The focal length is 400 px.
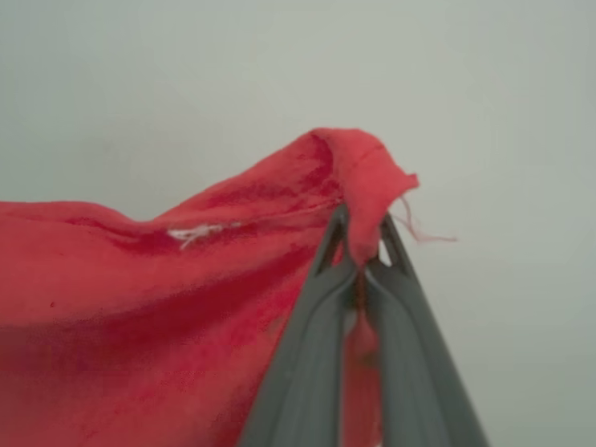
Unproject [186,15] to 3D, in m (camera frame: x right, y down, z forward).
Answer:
(-0.136, -0.256, 0.486)

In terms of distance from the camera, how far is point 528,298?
1.415 feet

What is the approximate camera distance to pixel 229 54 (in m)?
0.484

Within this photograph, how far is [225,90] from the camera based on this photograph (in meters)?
0.495

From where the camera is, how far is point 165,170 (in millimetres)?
530

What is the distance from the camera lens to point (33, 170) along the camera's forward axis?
566 mm

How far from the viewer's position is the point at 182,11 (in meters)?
0.487

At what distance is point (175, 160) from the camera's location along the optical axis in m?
0.526

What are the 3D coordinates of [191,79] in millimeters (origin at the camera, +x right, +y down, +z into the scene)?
(-132, -181, 501)

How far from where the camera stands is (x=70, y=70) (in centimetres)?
54.3

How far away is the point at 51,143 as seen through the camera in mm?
564

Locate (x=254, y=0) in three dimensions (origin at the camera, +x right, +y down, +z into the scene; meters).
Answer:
(-0.052, -0.269, 0.464)
